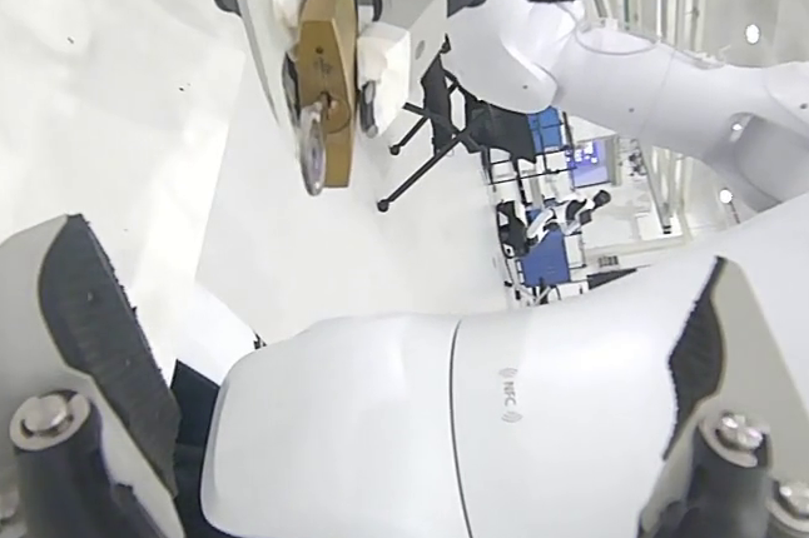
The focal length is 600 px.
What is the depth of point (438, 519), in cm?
38.4
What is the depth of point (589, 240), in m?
5.414
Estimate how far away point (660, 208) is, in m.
5.204
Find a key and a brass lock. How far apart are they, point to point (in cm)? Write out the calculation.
Key: at (312, 154), depth ≈ 14.3 cm
Brass lock: at (327, 50), depth ≈ 13.0 cm
Gap across the image ≈ 2.2 cm
Depth gap = 14.3 − 13.0 = 1.3 cm
Straight-line distance = √(gap across the image² + depth gap²) = √(2.2² + 1.3²) = 2.6 cm
